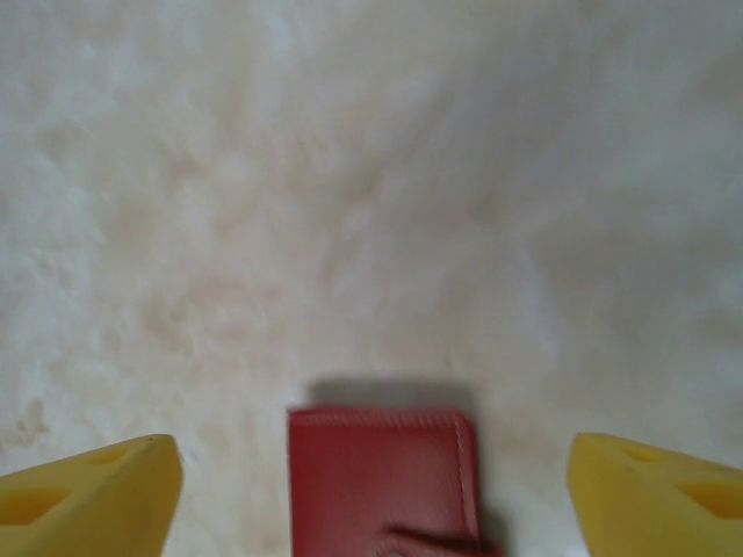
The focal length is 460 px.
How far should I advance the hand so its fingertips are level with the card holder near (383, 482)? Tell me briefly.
Estimated 4.6 cm.
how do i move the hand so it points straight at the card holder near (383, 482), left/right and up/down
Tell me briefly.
Translate 0.4 cm right and 6.2 cm down.
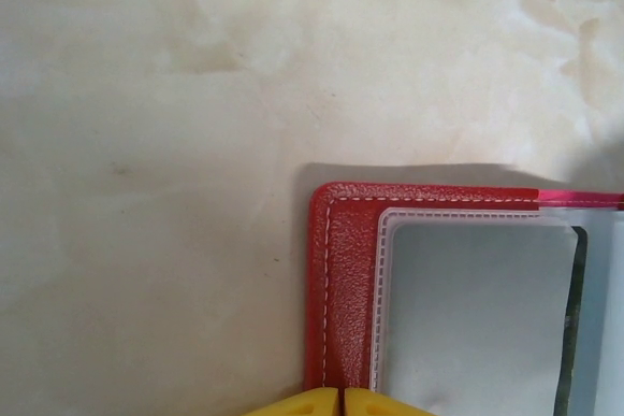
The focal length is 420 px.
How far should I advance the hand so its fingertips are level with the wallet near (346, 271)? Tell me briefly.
Estimated 0.9 cm.
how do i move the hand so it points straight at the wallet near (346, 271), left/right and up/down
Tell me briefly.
Translate 0.1 cm right and 2.9 cm up.
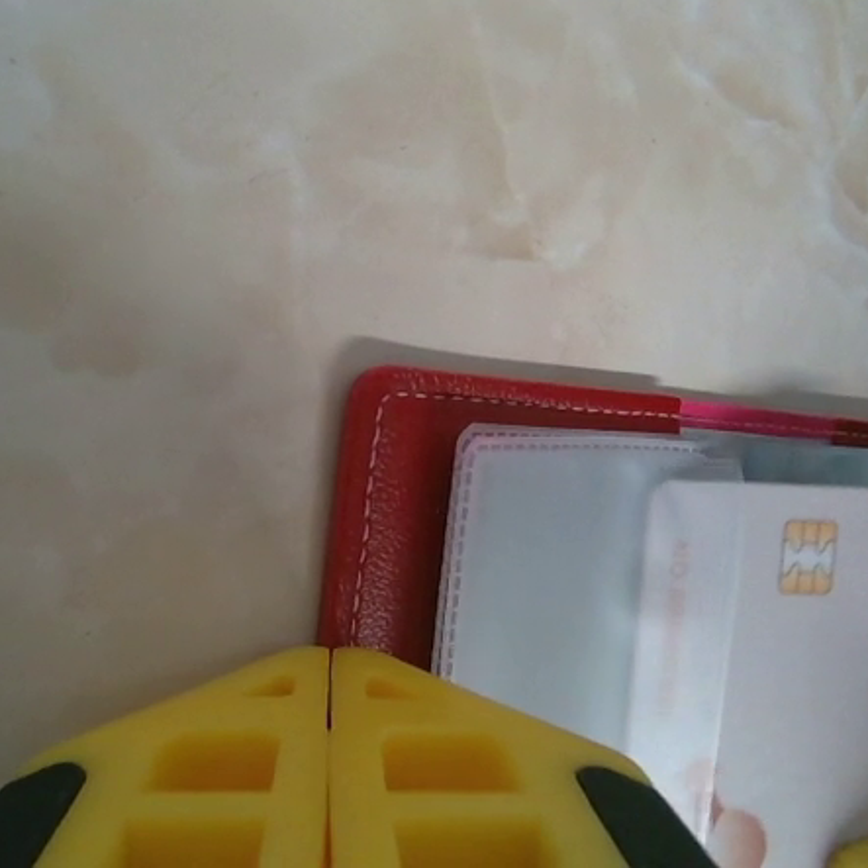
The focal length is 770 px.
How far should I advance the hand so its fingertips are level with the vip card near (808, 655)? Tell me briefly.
Estimated 2.1 cm.
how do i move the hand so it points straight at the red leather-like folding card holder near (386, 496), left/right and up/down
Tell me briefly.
Translate 0.7 cm right and 2.1 cm up.
